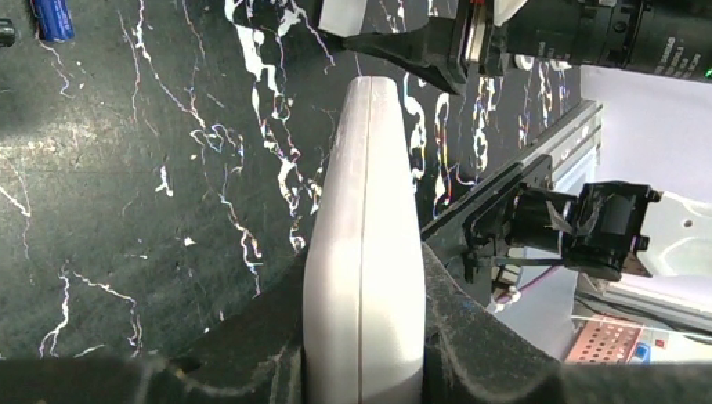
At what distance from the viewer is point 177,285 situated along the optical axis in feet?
1.01

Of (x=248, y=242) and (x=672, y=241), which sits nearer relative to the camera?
(x=248, y=242)

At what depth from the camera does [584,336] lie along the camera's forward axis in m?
0.93

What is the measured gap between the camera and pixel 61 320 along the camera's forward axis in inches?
10.31

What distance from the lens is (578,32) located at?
27.4 centimetres

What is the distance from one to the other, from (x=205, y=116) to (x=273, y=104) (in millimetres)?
46

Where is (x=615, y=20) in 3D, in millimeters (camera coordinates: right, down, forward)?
(119, -83, 265)

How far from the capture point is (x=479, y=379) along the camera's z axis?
0.06 meters

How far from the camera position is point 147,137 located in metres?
0.28

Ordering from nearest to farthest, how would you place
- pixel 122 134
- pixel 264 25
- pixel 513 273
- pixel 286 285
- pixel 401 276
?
pixel 401 276
pixel 286 285
pixel 122 134
pixel 264 25
pixel 513 273

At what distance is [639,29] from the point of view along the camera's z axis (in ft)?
0.86

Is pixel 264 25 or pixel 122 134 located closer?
pixel 122 134

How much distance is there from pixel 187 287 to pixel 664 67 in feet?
0.85

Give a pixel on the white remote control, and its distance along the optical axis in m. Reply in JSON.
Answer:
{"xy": [362, 183], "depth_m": 0.107}

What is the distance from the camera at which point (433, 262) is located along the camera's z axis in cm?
12.3

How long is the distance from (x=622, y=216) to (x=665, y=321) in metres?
0.42

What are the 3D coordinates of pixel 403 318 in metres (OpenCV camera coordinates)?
(0.007, 0.016, 0.084)

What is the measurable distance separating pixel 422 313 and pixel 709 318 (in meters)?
0.88
